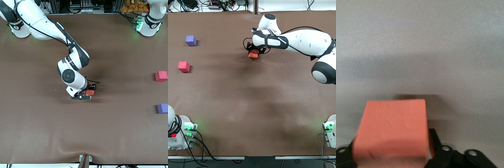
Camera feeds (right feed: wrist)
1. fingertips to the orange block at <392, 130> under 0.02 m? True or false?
False
